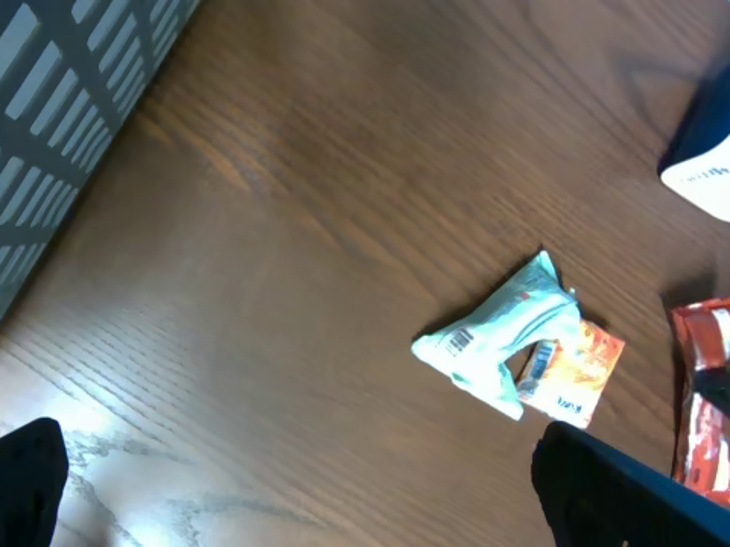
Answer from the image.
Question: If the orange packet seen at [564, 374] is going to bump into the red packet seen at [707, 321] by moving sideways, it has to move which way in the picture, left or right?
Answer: right

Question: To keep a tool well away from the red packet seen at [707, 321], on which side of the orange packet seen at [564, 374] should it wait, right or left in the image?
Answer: left

